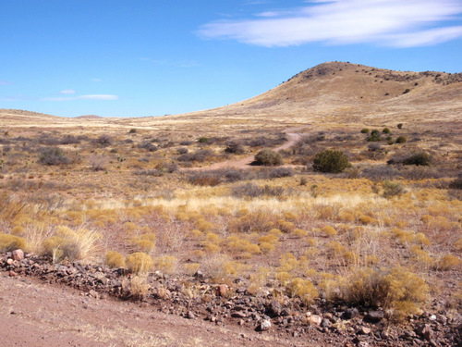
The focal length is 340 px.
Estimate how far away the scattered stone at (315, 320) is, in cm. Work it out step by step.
Opposite edges: (306, 319), (322, 319)
Physical span ≈ 21.1 cm
Apparent span = 322 - 306 = 16 px
Distance from the camera = focal length * physical span / apparent span = 340 * 21.1 / 16 = 448.4 cm
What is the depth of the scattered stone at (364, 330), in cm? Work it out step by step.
Opposite edges: (357, 331), (371, 331)
Physical span ≈ 17.3 cm
Apparent span = 371 - 357 = 14 px
Distance from the camera = focal length * physical span / apparent span = 340 * 17.3 / 14 = 420.1 cm
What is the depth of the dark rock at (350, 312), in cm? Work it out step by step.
Opposite edges: (341, 315), (358, 313)
Physical span ≈ 23.8 cm
Apparent span = sqrt((358 - 341)^2 + (315 - 313)^2) = 17 px
Distance from the camera = focal length * physical span / apparent span = 340 * 23.8 / 17 = 476.0 cm
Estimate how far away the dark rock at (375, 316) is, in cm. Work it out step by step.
Opposite edges: (364, 316), (383, 316)
Physical span ≈ 26.5 cm
Apparent span = 383 - 364 = 19 px
Distance from the camera = focal length * physical span / apparent span = 340 * 26.5 / 19 = 474.2 cm
